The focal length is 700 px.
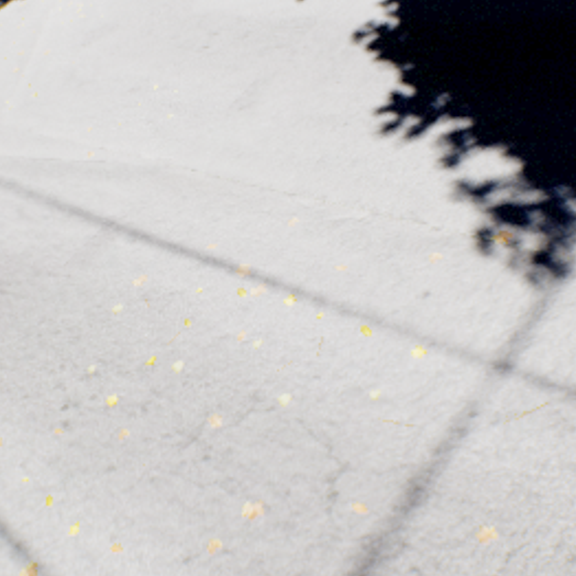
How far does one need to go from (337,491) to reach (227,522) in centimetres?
70

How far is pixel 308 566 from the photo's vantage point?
13.7 feet

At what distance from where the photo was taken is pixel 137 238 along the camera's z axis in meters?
6.84

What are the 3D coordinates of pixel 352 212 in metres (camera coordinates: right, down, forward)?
(0.52, -0.67, 6.14)

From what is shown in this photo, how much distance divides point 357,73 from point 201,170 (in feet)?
6.70

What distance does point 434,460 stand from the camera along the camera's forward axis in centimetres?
441

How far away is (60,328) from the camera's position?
6.23m

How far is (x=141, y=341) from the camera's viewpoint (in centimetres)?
580

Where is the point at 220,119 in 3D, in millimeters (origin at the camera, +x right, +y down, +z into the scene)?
(-796, -1960, 7940)

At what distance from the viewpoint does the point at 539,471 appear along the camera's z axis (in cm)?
421

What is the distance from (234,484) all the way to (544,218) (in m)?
2.94

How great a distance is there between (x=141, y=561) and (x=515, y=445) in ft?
7.64

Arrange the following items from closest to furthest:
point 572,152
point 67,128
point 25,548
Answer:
1. point 25,548
2. point 572,152
3. point 67,128

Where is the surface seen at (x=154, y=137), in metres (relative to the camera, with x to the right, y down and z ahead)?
(-1.61, -1.82, 8.13)

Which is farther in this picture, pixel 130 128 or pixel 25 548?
pixel 130 128

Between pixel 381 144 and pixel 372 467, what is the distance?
10.8 ft

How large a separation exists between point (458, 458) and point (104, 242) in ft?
13.4

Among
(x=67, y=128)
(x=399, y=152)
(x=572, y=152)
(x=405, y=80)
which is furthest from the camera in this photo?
(x=67, y=128)

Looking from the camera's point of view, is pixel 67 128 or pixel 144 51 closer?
pixel 67 128

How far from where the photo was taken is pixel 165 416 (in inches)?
204

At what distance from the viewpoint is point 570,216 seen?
5.41 m

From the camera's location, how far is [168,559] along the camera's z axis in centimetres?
443

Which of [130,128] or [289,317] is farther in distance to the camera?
[130,128]
